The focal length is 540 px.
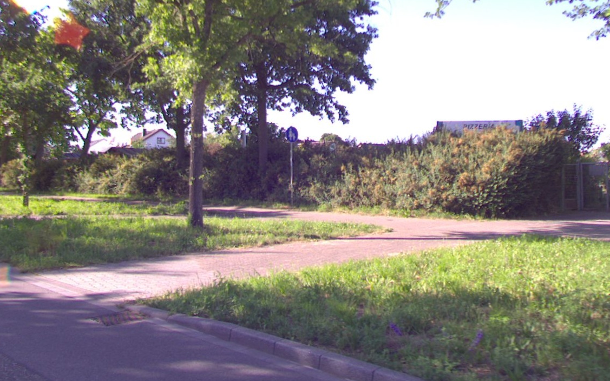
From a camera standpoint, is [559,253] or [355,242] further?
[355,242]

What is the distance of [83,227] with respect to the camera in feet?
41.2

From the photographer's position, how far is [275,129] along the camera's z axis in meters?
34.2

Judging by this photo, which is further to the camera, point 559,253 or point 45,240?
point 45,240

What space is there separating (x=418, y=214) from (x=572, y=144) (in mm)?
5797

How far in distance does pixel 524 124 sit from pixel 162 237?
45.7 feet

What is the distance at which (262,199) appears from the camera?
22.1 metres

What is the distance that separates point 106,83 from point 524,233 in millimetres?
21878

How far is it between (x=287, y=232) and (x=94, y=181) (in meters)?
21.6

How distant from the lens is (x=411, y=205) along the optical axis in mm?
16509

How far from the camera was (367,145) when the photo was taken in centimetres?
2124

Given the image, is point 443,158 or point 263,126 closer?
point 443,158

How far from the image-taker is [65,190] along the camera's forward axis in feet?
107

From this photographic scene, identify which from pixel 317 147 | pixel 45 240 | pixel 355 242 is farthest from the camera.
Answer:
pixel 317 147

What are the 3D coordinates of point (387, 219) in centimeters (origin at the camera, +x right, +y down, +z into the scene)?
(250, 83, 1634)

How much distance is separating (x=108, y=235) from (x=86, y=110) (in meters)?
20.4

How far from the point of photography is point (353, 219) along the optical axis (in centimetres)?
1603

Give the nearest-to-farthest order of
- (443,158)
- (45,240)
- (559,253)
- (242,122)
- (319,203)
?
1. (559,253)
2. (45,240)
3. (443,158)
4. (319,203)
5. (242,122)

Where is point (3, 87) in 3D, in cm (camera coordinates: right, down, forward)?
(-965, -321, 1723)

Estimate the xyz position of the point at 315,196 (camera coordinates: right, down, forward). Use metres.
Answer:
(0.38, 0.21, 19.31)

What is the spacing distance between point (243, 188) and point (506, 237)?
12964 mm

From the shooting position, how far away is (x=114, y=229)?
12.4 meters

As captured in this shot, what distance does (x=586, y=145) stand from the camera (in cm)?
1931
